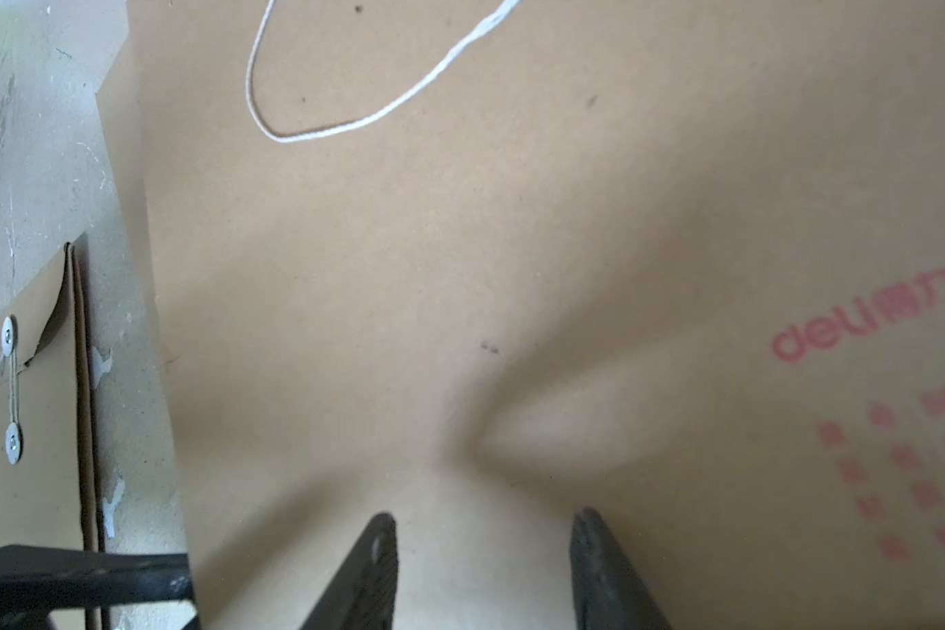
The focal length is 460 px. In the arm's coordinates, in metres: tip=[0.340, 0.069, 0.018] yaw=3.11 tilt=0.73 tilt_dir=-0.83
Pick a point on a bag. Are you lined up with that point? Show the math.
Bag: pixel (538, 222)
Going straight down, the gripper lands at: (503, 523)
Offset right in the picture ≈ 0.007 m
Offset up in the picture ≈ 0.062 m
Picture right, in the arm's axes = (cos(yaw), sin(yaw)) = (cos(3.11), sin(3.11)) = (-1.000, 0.032)
Picture up, in the arm's axes = (-sin(yaw), cos(yaw)) = (-0.032, -1.000)
Move = offset right × picture right + offset up × picture up = 0.007 × (-1.000, 0.032) + 0.062 × (-0.032, -1.000) = (-0.009, -0.062) m
Target = tip + move = (0.340, 0.069) + (-0.009, -0.062) = (0.331, 0.007) m
Length of the move = √((-0.009)² + (-0.062)²) = 0.063 m
Lined up (within 0.02 m)? 0.063 ≥ 0.02, so no
